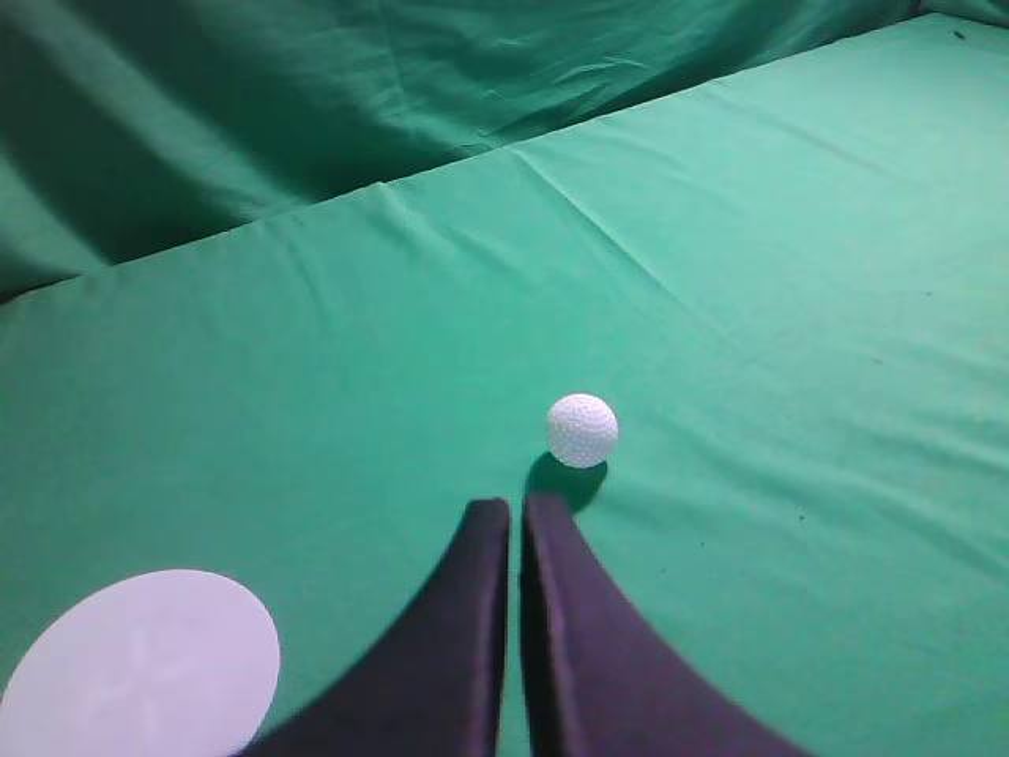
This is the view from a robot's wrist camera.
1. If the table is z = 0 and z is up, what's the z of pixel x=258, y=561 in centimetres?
roughly 0.0 cm
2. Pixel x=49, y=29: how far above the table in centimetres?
roughly 18.1 cm
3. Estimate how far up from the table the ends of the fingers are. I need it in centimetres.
roughly 22.9 cm
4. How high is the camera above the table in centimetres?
roughly 33.0 cm
